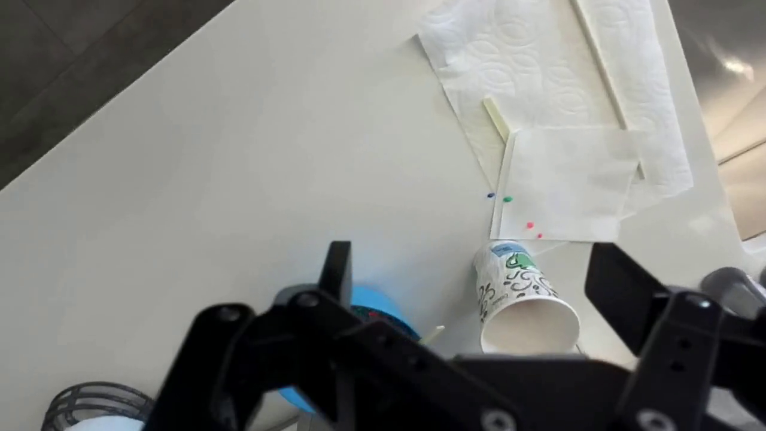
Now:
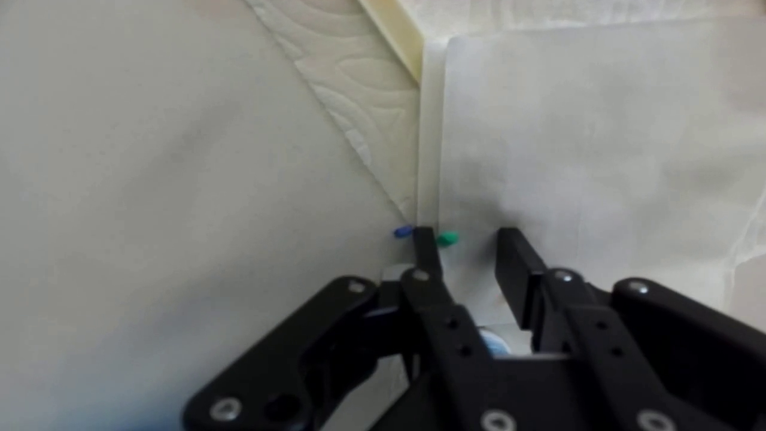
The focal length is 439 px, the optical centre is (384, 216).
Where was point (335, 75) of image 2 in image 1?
[477, 138]
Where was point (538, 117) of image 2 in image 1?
[544, 156]
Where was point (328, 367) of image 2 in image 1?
on the gripper
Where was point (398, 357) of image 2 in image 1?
on the gripper
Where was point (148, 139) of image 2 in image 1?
[411, 155]
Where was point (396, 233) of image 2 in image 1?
[488, 195]
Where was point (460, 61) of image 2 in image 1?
[519, 136]
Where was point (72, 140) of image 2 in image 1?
[386, 154]
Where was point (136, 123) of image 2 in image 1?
[409, 149]
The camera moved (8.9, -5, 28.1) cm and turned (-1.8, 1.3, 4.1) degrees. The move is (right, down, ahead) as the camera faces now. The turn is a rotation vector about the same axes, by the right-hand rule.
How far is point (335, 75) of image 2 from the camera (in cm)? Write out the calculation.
Match in image 1: (477, 138)
Lens distortion: small
Without the rotation = (477, 138) rotated by (1.8, -1.3, -4.1) degrees = (461, 118)
Parallax in x = 461 − 335 = 126 px
Pixels from centre = 461 − 384 = 77 px
Depth = (focal length × move right − pixels from centre × move ahead) / parallax = (439 × 8.9 − 77 × 28.1) / 126 = (3907.1 − 2163.7) / 126 = 1743.4 / 126 = 13.8 cm
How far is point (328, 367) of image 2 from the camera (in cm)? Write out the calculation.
Match in image 1: it moves with the camera, so can't triangulate
Depth by eye ≈ 11.9 cm
